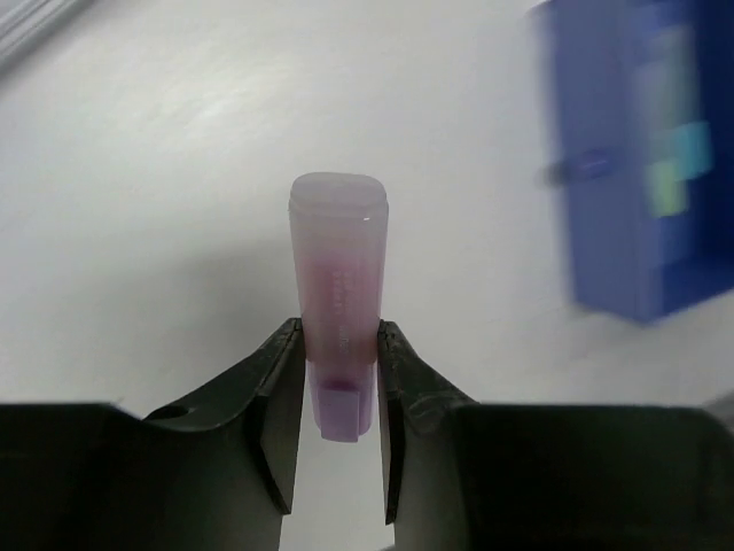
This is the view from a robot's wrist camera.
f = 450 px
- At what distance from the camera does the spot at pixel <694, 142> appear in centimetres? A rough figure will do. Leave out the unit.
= 36
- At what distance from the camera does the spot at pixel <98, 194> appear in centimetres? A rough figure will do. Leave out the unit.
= 25
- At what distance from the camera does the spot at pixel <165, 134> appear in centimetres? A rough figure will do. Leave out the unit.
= 25
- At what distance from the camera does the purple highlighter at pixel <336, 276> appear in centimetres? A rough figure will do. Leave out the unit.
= 12
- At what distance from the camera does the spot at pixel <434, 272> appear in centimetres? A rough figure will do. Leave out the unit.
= 32
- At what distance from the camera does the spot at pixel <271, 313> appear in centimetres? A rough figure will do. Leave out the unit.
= 29
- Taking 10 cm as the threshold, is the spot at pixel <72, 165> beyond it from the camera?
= Yes
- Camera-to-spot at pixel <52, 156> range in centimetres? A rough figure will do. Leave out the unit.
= 24
